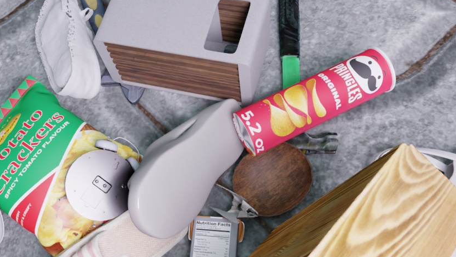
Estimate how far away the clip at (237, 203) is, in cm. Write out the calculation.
Edges: (215, 185), (256, 211)
Actual span across the view ≈ 6.6 cm
Span in the image = √((256 - 215)² + (211 - 185)²) = 49 px
Focal length ≈ 510 px
Depth = focal length × actual span / span in the image = 510 × 6.6 / 49 = 68.7 cm
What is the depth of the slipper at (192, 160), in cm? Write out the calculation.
Edges: (233, 99), (138, 230)
Actual span across the view ≈ 22.4 cm
Span in the image = √((233 - 138)² + (230 - 99)²) = 162 px
Depth = focal length × actual span / span in the image = 510 × 22.4 / 162 = 70.5 cm
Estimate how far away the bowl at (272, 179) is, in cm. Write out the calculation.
Edges: (232, 179), (312, 179)
Actual span across the view ≈ 11.5 cm
Span in the image = 312 - 232 = 80 px
Depth = focal length × actual span / span in the image = 510 × 11.5 / 80 = 73.3 cm
